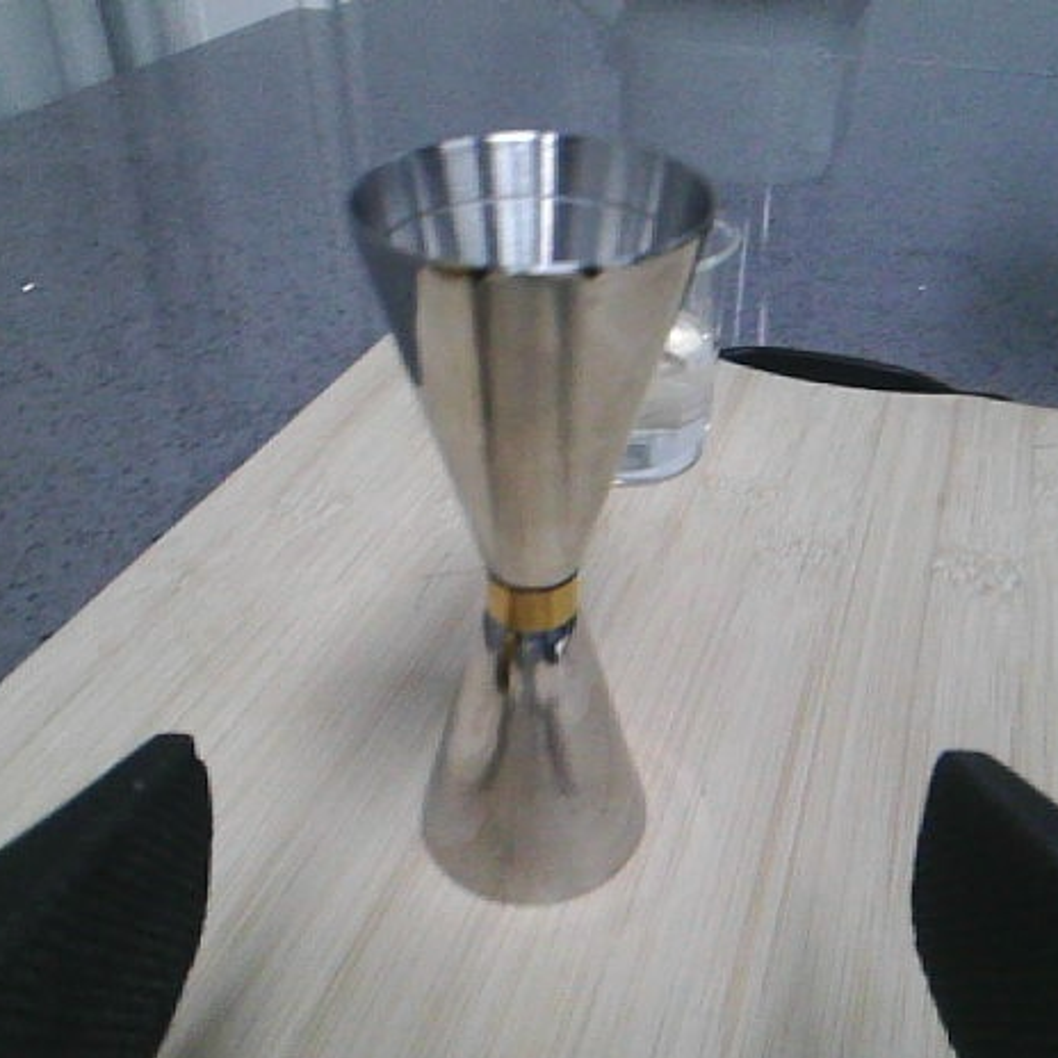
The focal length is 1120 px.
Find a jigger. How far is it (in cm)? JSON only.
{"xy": [514, 272], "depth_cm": 12.2}
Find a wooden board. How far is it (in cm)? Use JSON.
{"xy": [883, 580], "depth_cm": 26.3}
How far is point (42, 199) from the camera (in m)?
0.508
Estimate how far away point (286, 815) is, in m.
0.208
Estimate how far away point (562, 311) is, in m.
0.126
